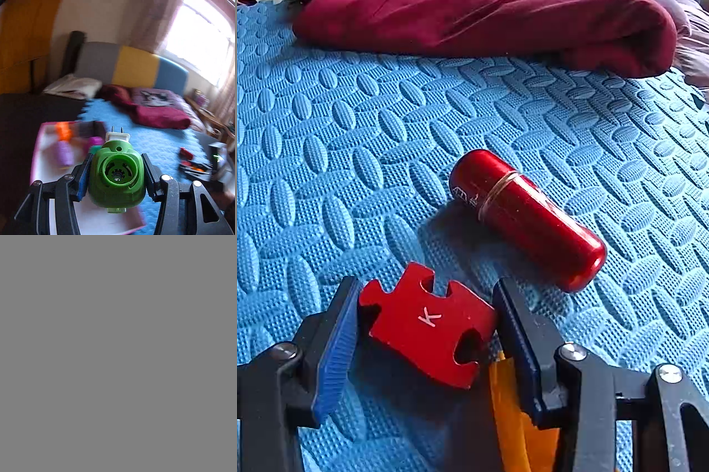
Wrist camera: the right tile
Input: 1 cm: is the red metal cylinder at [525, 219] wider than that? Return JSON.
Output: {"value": true}
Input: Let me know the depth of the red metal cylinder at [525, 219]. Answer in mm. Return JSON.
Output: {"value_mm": 124}
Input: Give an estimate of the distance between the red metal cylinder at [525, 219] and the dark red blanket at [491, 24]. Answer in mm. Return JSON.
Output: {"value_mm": 166}
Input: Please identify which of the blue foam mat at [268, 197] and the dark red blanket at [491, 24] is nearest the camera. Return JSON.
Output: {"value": "blue foam mat"}
